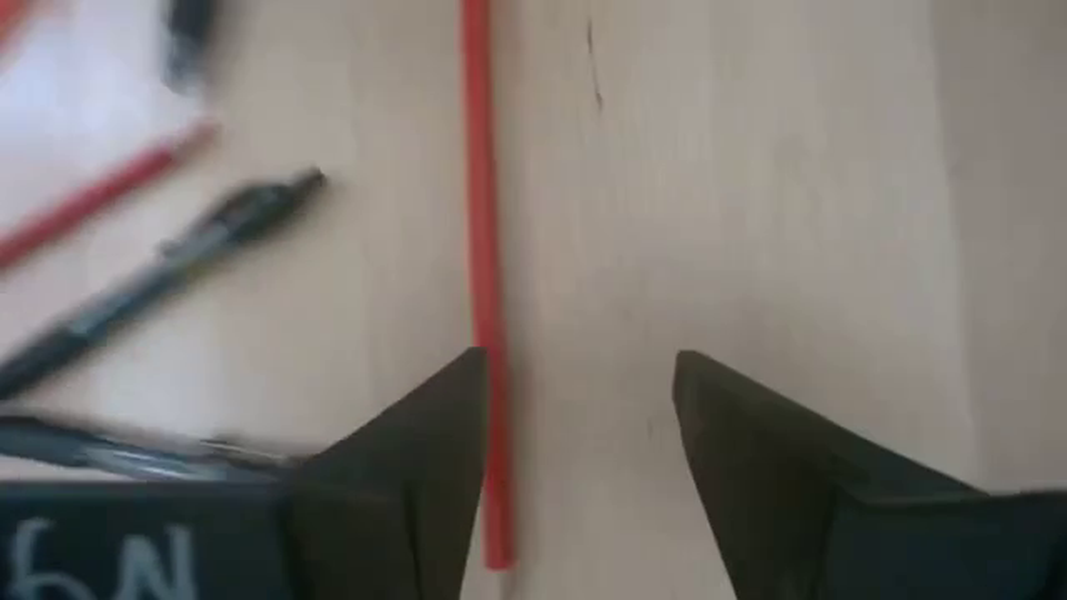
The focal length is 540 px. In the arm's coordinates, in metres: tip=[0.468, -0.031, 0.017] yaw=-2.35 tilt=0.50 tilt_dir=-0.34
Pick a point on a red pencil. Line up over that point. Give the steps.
Red pencil: pixel (45, 225)
Spot straight below the gripper: (595, 385)
Gap right in the picture ≈ -0.169 m
Gap up in the picture ≈ 0.046 m
Picture right, in the arm's axes = (cos(yaw), sin(yaw)) = (cos(-2.35), sin(-2.35)) = (-0.703, -0.711)
Picture up, in the arm's axes = (-sin(yaw), cos(yaw)) = (0.711, -0.703)
Move = gap right × picture right + gap up × picture up = -0.169 × (-0.703, -0.711) + 0.046 × (0.711, -0.703) = (0.152, 0.088) m
New position = tip + move = (0.468, -0.031) + (0.152, 0.088) = (0.620, 0.057) m
Distance to move = √(0.152² + 0.088²) = 0.176 m
Lined up already (within 0.02 m)? 0.176 ≥ 0.02, so no
